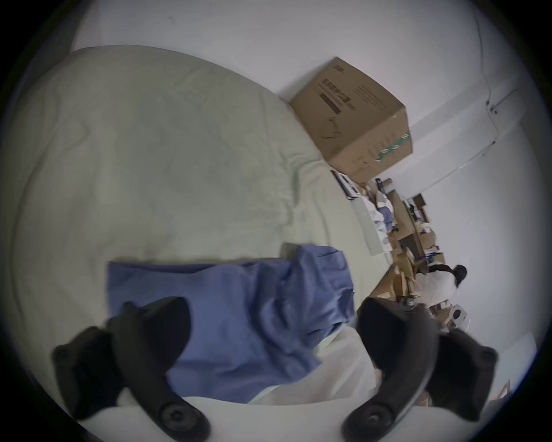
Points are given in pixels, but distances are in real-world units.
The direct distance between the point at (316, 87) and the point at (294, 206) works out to 934 millimetres.
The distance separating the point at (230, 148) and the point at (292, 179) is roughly 182 millimetres.
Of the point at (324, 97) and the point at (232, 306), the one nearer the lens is the point at (232, 306).
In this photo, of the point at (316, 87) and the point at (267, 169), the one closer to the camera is the point at (267, 169).
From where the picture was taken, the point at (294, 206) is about 375 millimetres away.
